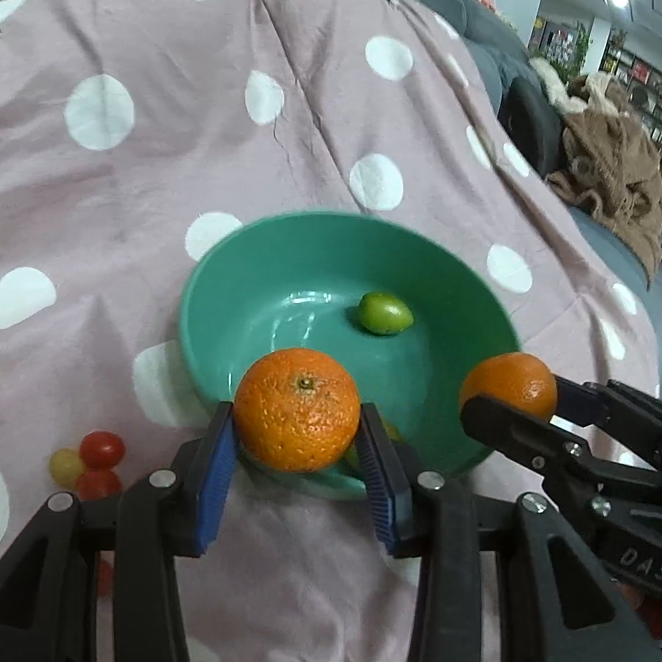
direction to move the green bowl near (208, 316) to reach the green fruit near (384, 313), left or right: right
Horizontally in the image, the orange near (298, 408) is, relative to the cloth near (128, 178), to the right.
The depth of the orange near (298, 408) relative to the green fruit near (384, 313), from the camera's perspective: closer.
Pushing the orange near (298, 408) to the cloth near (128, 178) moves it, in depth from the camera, farther
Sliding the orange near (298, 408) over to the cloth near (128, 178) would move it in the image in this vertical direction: up.
